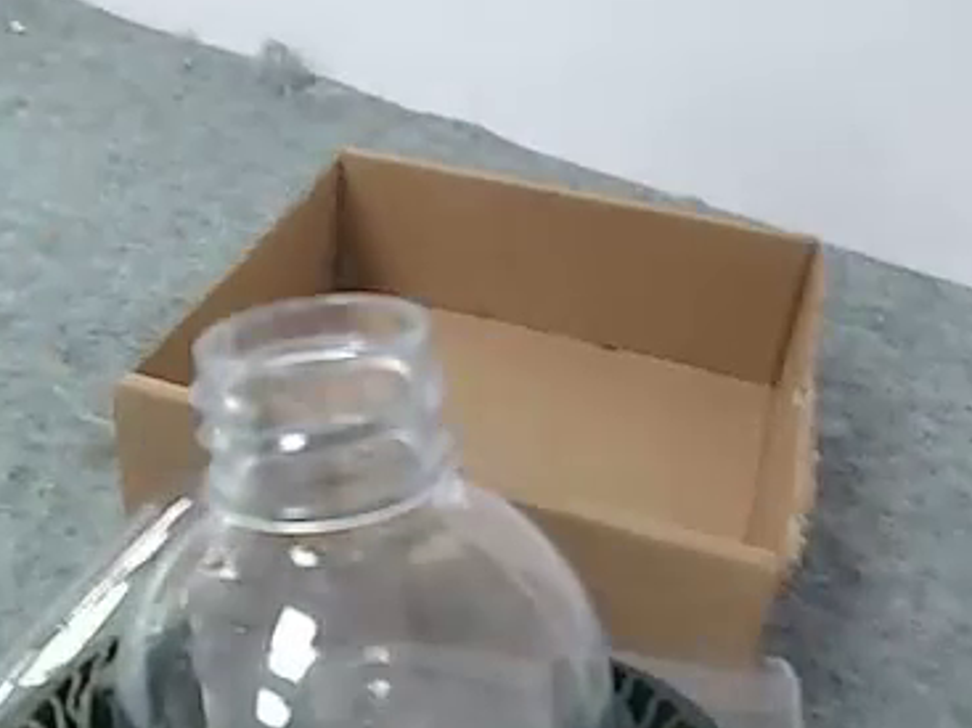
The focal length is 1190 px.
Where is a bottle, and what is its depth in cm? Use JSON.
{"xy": [361, 700], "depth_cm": 10.3}
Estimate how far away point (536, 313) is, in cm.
42.7
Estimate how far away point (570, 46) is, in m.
0.54
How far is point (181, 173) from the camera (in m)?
0.53
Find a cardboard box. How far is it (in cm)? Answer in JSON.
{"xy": [626, 342], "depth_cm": 42.0}
